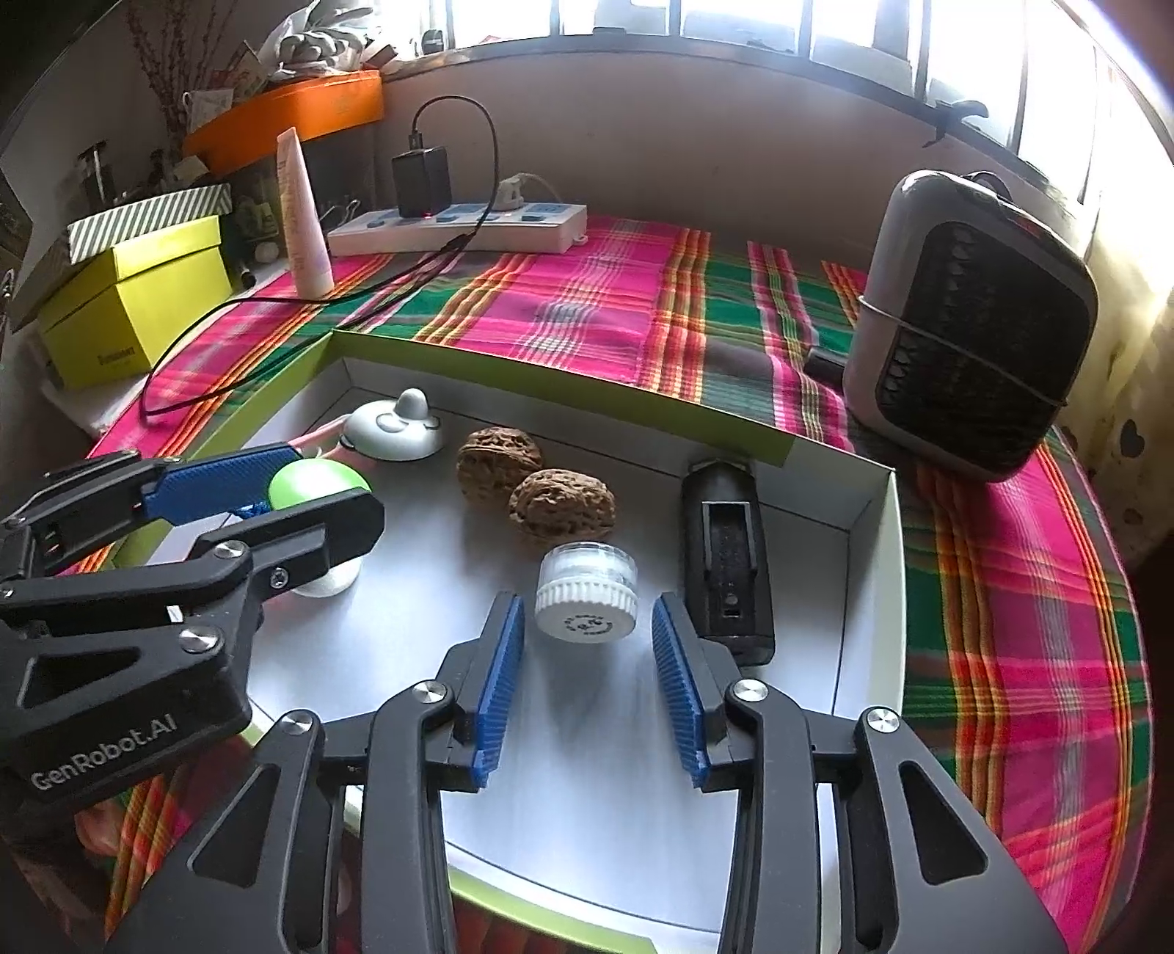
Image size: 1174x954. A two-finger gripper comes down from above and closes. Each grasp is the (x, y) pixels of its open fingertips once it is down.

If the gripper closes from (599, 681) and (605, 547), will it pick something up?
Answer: Yes

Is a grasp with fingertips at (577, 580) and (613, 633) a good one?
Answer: No

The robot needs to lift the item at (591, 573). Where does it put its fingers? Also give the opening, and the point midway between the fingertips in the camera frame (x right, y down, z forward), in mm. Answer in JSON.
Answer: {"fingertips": [[518, 657], [650, 571]], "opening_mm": 47, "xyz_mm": [1, 34, 125]}

